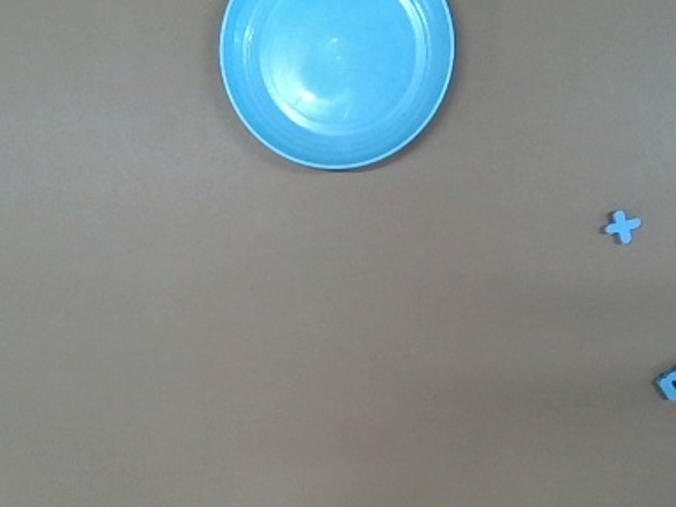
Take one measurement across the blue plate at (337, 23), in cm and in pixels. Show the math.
Actual span ≈ 19.8 cm
Edges: (220, 47), (453, 47)
Span in pixels = 453 - 220 = 233 px
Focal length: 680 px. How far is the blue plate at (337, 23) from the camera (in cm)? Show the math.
Distance = focal length * actual span / span in pixels = 680 * 19.8 / 233 = 57.8 cm
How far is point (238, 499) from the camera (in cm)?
66.4
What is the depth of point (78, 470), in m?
0.669
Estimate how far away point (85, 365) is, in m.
0.654
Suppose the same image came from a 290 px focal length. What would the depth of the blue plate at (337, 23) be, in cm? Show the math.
Distance = focal length * actual span / span in pixels = 290 * 19.8 / 233 = 24.6 cm
